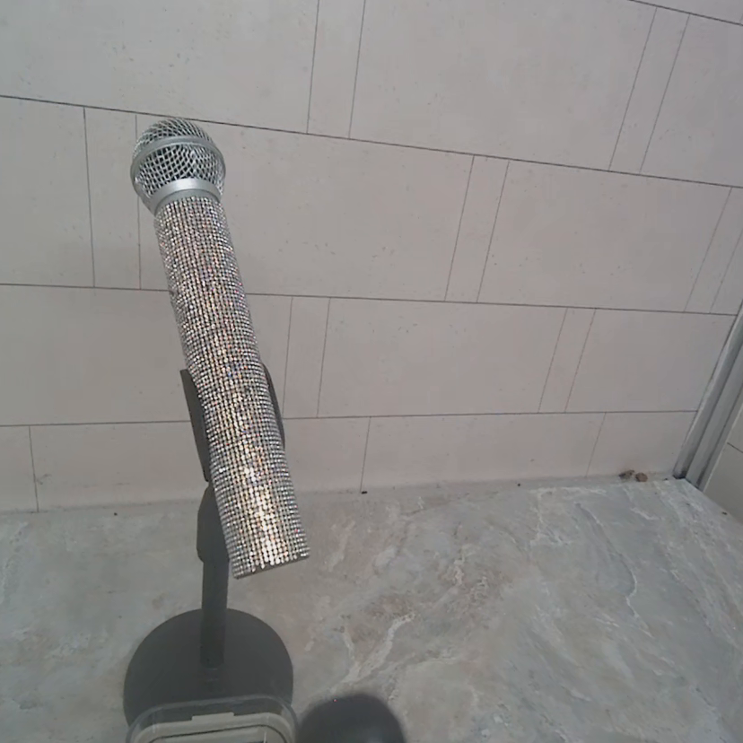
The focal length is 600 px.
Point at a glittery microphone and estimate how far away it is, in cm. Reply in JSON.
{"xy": [175, 163], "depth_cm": 30.5}
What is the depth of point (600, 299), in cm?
63.9
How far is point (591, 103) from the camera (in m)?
0.54
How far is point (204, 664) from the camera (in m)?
0.40
